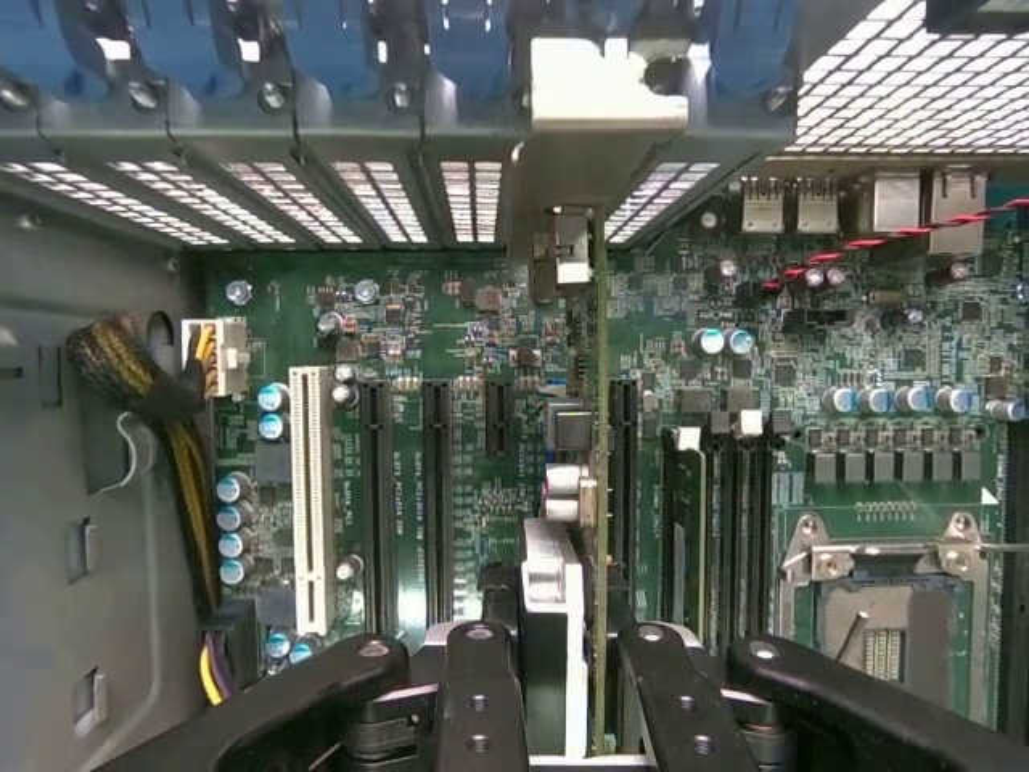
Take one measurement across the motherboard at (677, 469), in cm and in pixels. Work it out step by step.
Actual size: about 27.4 cm
Edges: (218, 467), (1004, 472)
Apparent size = sqrt((1004 - 218)^2 + (472 - 467)^2) = 786 px
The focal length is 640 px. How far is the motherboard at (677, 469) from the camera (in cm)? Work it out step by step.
Distance from the camera = focal length * actual size / apparent size = 640 * 27.4 / 786 = 22.3 cm
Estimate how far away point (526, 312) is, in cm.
21.3
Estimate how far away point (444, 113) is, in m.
0.102
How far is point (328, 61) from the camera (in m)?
0.091
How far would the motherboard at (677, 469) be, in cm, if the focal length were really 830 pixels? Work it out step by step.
Distance from the camera = focal length * actual size / apparent size = 830 * 27.4 / 786 = 28.9 cm
